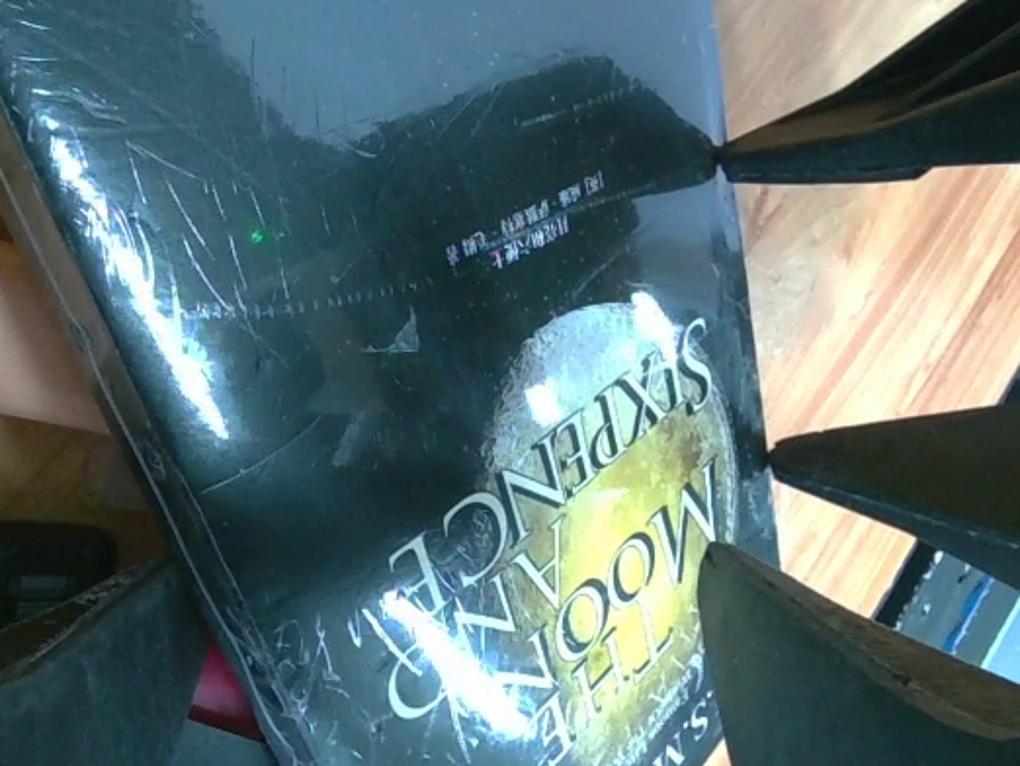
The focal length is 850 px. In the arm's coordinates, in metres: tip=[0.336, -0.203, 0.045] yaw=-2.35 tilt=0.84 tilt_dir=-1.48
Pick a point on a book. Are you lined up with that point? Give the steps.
Book: at (370, 204)
Going straight down, the gripper lands at: (455, 554)
Gap right in the image ≈ -0.014 m
Gap up in the image ≈ 0.059 m
Image right, in the arm's axes = (cos(yaw), sin(yaw)) = (cos(-2.35), sin(-2.35)) = (-0.703, -0.711)
Image up, in the arm's axes = (-sin(yaw), cos(yaw)) = (0.711, -0.703)
Move = gap right · image right + gap up · image up = -0.014 · (-0.703, -0.711) + 0.059 · (0.711, -0.703) = (0.052, -0.032) m
Target = tip + move = (0.336, -0.203) + (0.052, -0.032) = (0.388, -0.235) m
Length of the move = √(0.052² + (-0.032)²) = 0.061 m
Lined up (within 0.02 m)? 0.061 ≥ 0.02, so no
